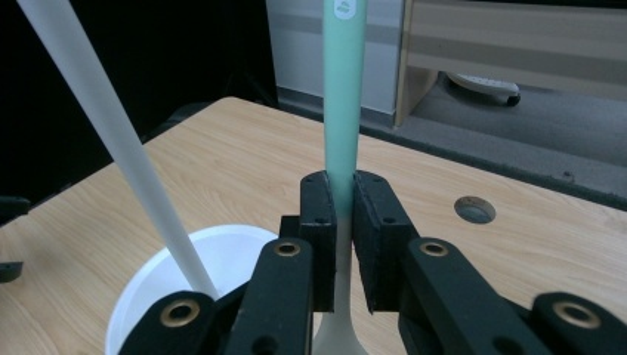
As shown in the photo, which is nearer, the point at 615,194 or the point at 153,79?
the point at 615,194

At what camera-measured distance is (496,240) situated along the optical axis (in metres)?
0.377

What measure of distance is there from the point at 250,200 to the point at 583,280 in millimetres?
400

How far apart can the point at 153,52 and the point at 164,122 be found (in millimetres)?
352

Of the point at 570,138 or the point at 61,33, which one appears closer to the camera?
the point at 61,33

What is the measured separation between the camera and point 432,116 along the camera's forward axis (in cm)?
165.4

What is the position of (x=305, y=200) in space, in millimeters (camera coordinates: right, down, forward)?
(-2, 6, 86)

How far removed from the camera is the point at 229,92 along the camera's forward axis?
1.628m

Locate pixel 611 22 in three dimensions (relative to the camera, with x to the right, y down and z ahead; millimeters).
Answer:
(897, -463, 964)

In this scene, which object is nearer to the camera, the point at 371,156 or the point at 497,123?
the point at 371,156

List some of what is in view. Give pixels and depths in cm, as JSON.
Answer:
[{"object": "spatula", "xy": [345, 95], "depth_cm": 8.8}]

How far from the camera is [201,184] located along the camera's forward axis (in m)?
0.496

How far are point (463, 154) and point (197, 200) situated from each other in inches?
49.33

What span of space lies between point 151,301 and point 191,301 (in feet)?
1.114

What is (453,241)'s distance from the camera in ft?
1.247

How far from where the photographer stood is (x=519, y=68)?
116.7 centimetres

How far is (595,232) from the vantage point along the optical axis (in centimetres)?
37.4

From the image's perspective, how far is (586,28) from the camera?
3.285 feet
